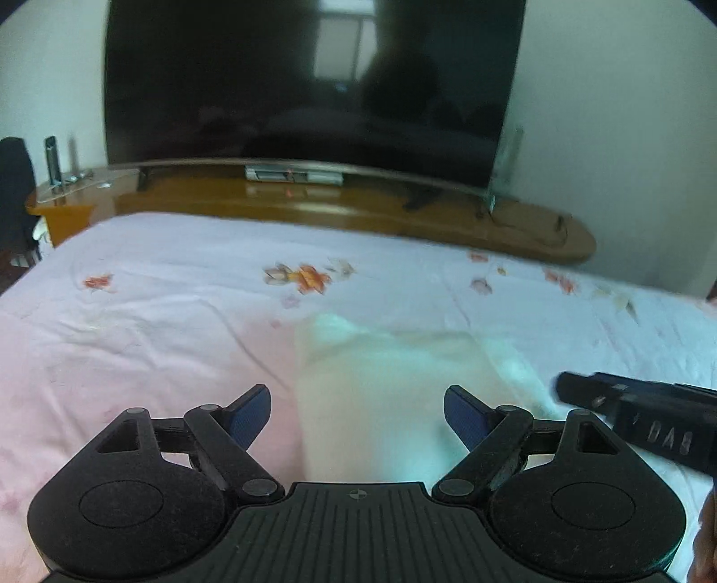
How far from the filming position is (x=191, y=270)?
0.342 m

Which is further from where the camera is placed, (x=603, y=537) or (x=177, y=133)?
(x=177, y=133)

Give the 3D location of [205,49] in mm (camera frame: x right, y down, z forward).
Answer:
(-407, -687, 610)

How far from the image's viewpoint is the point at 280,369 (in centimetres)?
25.8

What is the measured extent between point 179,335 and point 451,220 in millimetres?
681

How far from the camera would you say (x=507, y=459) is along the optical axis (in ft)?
0.232

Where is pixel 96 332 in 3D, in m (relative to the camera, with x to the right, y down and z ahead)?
(-0.250, 0.021, 0.245)

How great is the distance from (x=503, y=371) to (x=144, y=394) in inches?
11.36

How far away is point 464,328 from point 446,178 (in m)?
0.631

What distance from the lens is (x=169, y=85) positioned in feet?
2.177

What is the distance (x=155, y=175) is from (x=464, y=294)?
39.97 inches

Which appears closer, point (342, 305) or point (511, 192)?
point (342, 305)

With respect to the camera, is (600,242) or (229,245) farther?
(600,242)

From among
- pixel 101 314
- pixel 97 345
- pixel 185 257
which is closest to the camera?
pixel 97 345

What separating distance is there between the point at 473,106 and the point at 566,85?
1.656 feet

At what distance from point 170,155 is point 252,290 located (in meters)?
0.786

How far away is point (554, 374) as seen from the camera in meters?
0.291

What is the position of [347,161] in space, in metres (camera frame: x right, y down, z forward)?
(-0.032, -0.391, 0.822)

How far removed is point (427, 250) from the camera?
0.453 metres

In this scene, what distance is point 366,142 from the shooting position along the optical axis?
785 mm

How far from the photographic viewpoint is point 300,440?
21.3 cm

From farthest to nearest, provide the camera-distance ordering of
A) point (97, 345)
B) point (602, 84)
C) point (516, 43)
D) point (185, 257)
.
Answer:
point (602, 84) → point (516, 43) → point (185, 257) → point (97, 345)

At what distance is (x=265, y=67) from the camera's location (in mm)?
659
